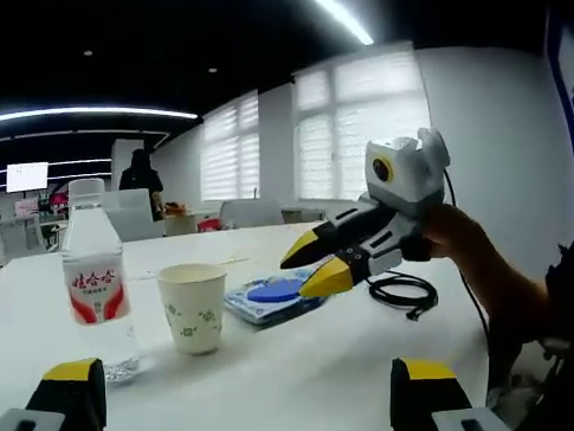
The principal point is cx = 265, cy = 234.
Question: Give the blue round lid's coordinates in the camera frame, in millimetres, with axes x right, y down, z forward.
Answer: (42, 65, 379)

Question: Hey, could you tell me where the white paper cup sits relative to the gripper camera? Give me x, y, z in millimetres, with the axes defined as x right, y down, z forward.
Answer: (-57, 37, 214)

